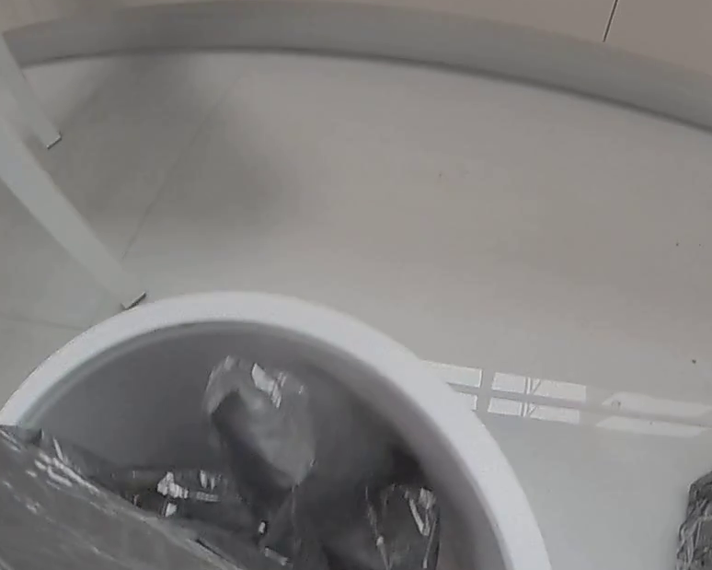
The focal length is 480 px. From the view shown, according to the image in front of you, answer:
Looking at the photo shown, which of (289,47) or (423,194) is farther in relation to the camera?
(289,47)

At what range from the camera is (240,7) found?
67.1 cm

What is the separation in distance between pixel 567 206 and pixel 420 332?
222 mm

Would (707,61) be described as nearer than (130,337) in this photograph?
No

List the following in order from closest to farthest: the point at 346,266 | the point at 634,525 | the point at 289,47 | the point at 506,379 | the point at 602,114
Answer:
the point at 634,525, the point at 506,379, the point at 346,266, the point at 602,114, the point at 289,47

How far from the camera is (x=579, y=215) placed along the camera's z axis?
0.486 meters

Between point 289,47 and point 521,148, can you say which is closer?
point 521,148

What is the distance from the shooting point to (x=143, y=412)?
0.708ft

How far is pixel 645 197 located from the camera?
0.490 metres

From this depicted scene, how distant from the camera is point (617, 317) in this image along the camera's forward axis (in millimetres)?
413

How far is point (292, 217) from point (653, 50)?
44.4cm

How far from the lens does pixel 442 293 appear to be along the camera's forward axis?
1.503ft

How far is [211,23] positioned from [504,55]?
428 mm

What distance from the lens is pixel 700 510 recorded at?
0.278 m

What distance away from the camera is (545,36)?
54.9 centimetres

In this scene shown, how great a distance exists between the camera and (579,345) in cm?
40.4

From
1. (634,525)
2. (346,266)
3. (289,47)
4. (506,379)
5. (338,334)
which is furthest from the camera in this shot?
(289,47)

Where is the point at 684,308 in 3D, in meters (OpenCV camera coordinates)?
(0.325, 0.014, 0.404)

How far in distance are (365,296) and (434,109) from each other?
0.935 ft

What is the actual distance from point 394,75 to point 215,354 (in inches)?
22.19

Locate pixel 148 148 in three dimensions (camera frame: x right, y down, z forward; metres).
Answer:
(-0.277, -0.177, 0.652)

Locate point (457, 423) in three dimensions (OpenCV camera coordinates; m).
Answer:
(0.031, 0.044, 0.147)

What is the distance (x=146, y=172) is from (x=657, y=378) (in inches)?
24.97
